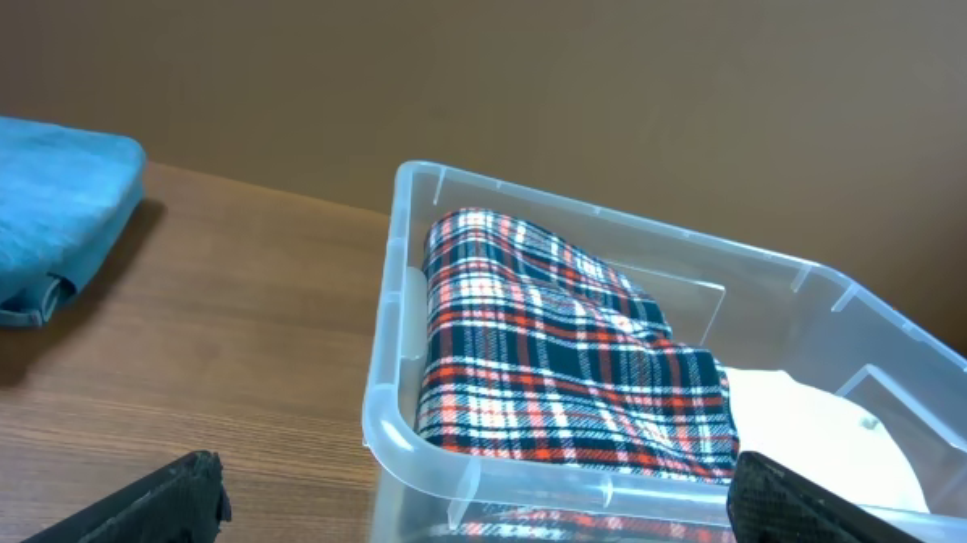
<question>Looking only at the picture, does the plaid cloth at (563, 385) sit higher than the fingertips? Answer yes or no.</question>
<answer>yes</answer>
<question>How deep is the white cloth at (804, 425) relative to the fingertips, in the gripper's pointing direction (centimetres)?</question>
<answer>20.4cm</answer>
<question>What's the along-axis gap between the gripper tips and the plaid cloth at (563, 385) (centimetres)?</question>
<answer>13.1cm</answer>
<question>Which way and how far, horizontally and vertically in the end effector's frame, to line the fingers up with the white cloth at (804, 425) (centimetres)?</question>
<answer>21.6cm right / 16.2cm down</answer>
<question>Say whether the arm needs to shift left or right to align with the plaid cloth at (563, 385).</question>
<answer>right</answer>
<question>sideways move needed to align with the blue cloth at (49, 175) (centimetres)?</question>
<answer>31.7cm left</answer>
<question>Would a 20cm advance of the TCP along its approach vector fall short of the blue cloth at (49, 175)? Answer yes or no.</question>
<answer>yes</answer>
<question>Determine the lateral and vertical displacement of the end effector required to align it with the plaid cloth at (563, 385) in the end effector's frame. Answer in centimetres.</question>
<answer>3.9cm right / 7.5cm down</answer>
